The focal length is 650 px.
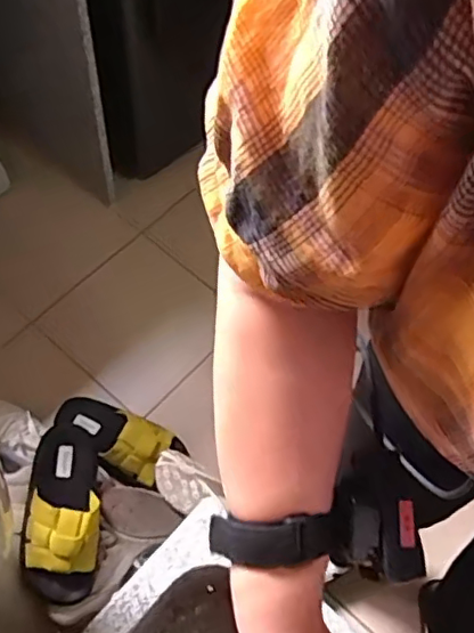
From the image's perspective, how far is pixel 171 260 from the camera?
144.7 cm

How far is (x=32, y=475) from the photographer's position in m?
1.03

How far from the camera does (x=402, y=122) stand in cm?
19.0

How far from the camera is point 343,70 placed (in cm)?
18.2

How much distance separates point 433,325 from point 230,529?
171 millimetres

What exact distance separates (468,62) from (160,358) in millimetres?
1168

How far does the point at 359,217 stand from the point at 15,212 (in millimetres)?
1363

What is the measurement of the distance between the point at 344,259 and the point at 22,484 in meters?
0.94

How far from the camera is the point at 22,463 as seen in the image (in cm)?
107.5

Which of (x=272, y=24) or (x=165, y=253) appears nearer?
(x=272, y=24)

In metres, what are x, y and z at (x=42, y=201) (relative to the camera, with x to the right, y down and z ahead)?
(-0.440, -0.261, 1.475)

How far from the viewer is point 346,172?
7.97 inches

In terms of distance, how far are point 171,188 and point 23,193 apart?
337 mm

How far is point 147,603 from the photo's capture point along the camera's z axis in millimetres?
690

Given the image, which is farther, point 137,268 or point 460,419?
point 137,268

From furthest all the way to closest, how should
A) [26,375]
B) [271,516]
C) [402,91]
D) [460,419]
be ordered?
[26,375], [271,516], [460,419], [402,91]

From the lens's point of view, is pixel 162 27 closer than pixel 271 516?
No

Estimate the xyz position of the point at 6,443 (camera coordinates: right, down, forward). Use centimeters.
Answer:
(-40.3, 22.1, 112.4)

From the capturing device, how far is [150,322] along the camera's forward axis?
1359mm

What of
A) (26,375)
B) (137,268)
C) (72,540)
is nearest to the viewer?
(72,540)

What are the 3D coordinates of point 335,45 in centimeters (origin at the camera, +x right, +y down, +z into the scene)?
(2.6, -7.3, 17.8)

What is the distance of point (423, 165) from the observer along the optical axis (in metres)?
0.20

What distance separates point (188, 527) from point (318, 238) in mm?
578
